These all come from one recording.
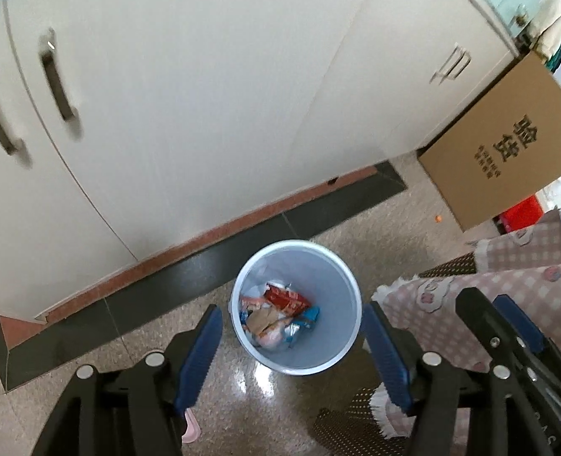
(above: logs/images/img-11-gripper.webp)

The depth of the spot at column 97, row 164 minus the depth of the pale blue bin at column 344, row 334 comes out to -20.9 cm.
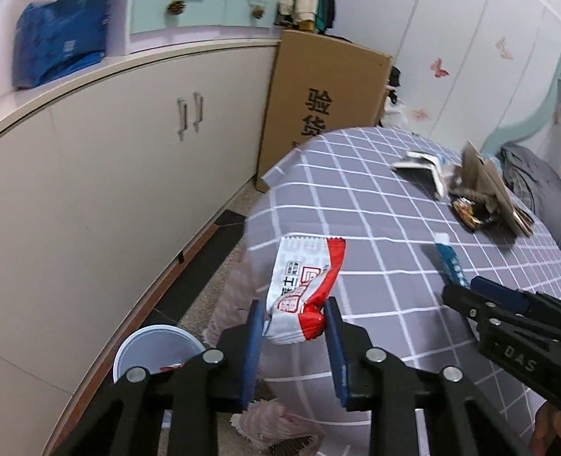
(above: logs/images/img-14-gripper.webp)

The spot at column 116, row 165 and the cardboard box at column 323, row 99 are 79.9 cm apart.
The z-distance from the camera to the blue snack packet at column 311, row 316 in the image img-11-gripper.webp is 61.6 cm.
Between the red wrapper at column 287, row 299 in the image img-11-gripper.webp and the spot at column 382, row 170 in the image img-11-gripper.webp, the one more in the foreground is the red wrapper at column 287, row 299 in the image img-11-gripper.webp.
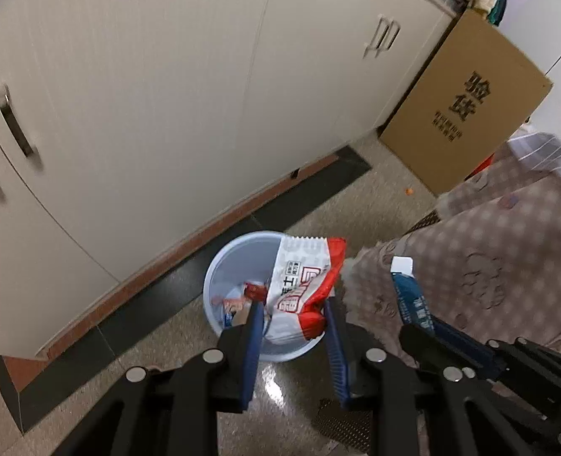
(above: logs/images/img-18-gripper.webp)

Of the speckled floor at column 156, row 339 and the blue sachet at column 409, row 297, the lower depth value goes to the blue sachet.
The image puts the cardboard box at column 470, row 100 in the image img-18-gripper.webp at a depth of 72.8 cm.
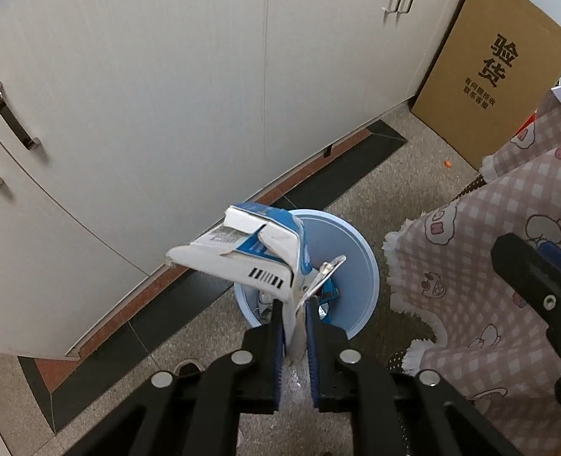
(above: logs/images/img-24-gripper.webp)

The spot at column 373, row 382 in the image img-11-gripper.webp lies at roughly 65.2 cm from the camera.
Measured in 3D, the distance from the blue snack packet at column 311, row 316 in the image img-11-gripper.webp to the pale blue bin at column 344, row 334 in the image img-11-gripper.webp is 15.9 cm.
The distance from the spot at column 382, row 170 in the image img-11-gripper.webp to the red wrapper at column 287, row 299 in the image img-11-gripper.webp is 70.7 cm.
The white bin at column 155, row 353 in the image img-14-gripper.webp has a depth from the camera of 59.4 cm.
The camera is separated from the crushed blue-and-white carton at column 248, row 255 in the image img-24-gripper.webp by 10.7 cm.
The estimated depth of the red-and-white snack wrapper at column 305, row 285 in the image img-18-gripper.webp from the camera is 13.1 cm.
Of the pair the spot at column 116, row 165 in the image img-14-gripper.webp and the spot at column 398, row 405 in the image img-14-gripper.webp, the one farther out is the spot at column 116, row 165 in the image img-14-gripper.webp.
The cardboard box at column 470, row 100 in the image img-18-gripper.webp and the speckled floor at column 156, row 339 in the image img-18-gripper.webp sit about 136.5 cm from each other.
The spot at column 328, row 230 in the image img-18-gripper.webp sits 86.2 cm from the camera.
